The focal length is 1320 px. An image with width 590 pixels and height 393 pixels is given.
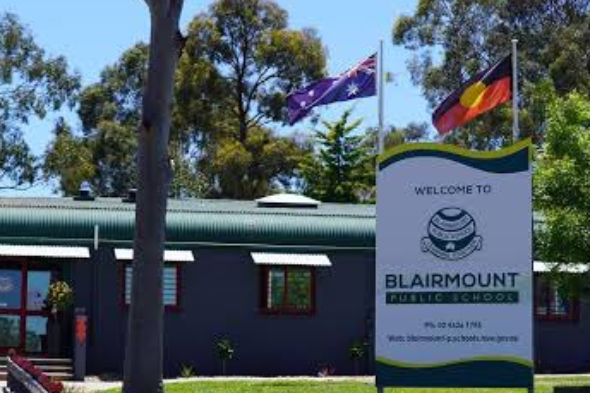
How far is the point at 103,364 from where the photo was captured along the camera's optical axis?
28.4m

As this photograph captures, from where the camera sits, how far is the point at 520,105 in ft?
178

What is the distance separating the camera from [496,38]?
181ft

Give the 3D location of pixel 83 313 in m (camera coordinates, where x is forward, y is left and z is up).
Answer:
(26.75, 4.32, -2.38)

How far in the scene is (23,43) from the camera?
51.9m

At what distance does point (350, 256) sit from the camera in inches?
1179

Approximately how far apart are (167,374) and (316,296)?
3.80m

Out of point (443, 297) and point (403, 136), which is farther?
point (403, 136)

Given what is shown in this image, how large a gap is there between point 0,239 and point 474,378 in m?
16.7

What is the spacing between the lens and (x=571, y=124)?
21.9m

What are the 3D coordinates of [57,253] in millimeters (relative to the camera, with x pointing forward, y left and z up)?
(28067, 5081, -1211)

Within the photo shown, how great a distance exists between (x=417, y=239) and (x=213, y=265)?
1526 centimetres

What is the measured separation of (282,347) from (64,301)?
4.91 m

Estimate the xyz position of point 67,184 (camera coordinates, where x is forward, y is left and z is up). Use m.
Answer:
(53.22, 9.21, 0.49)

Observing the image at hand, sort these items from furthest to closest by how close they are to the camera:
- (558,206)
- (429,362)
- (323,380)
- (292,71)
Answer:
(292,71), (323,380), (558,206), (429,362)

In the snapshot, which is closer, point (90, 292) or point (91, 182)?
point (90, 292)

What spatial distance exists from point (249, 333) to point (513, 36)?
93.7 ft

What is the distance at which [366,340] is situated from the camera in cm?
2973

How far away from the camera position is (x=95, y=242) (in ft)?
93.7

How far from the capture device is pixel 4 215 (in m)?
28.6

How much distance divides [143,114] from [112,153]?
137 feet

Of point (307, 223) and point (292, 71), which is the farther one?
point (292, 71)

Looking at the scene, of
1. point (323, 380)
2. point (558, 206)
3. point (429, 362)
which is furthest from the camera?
point (323, 380)
